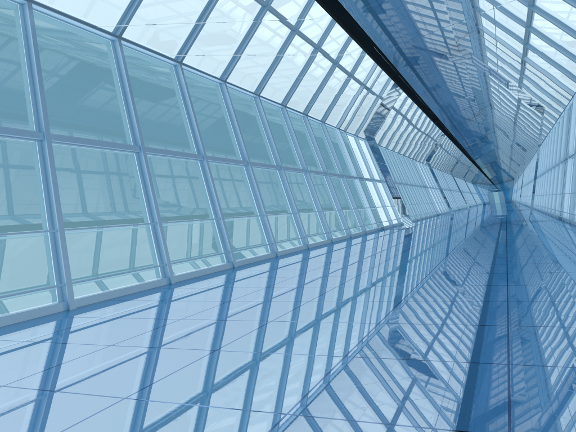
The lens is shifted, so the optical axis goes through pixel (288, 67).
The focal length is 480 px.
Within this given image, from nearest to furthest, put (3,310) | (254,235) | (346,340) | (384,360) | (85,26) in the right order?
(384,360)
(346,340)
(85,26)
(254,235)
(3,310)

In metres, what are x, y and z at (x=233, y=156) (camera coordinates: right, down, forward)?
(-4.34, 7.11, 38.04)

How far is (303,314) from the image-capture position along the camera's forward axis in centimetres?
459

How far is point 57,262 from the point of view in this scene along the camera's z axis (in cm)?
607

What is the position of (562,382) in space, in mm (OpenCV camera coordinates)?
(1434, 1645, 2490)

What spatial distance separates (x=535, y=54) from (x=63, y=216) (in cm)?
4725

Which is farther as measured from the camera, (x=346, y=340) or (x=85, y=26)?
(x=85, y=26)

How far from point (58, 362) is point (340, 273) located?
4.66 m

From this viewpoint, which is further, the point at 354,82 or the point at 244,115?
the point at 244,115

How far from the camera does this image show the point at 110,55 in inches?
1985

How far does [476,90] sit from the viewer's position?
1312 centimetres

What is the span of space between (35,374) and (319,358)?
1.96 meters

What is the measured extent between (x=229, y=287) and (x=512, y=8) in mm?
6351

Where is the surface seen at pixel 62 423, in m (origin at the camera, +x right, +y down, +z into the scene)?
(-1.14, 1.81, 2.42)

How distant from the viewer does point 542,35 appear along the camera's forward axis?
9953 mm

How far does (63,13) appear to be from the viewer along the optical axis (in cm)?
810

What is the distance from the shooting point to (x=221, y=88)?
12.8m

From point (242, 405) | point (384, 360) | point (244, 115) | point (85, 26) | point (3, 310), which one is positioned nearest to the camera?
point (242, 405)

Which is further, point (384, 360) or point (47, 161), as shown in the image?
point (47, 161)

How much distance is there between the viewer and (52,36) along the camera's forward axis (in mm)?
52719

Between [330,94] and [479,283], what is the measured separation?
769cm

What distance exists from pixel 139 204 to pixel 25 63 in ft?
72.8

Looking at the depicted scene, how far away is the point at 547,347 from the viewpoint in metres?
3.07
